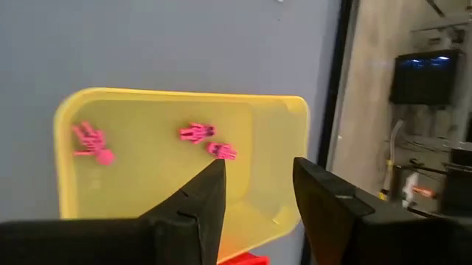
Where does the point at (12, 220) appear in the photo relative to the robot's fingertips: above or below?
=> below
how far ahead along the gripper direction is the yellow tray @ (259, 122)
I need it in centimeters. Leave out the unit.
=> 15.0
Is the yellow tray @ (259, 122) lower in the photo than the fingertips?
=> no
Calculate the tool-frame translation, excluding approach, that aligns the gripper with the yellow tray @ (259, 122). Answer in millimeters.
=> right: 16, then down: 25
